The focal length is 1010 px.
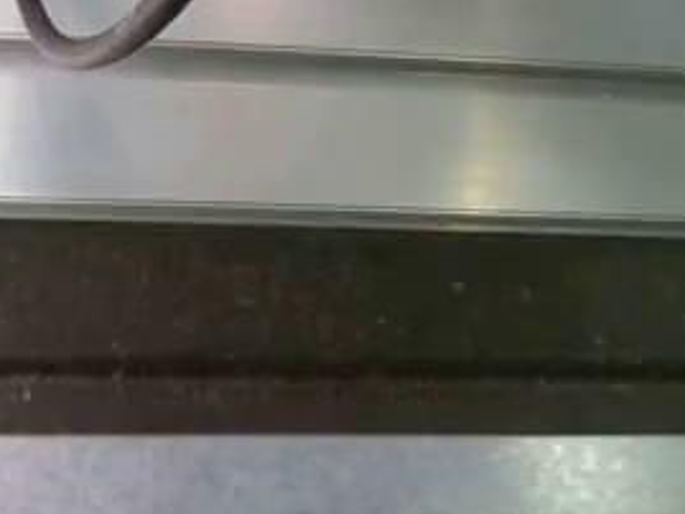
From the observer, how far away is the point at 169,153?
0.793 feet

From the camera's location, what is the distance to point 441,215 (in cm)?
25.3

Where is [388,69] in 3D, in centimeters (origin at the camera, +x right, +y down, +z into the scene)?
(1.1, -4.6, 26.4)

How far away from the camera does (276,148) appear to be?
9.81 inches

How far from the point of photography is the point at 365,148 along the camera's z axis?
25.5 centimetres

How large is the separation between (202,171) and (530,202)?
8.2 cm

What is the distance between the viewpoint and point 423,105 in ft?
0.859

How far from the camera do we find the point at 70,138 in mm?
237

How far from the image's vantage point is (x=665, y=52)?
28.4 centimetres

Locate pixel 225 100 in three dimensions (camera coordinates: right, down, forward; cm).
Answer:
(-2.9, -3.8, 25.0)

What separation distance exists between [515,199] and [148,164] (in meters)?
0.091

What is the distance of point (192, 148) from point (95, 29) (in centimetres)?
3.8

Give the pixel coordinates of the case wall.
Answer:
(238, 326)

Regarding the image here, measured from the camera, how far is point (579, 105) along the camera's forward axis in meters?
0.272
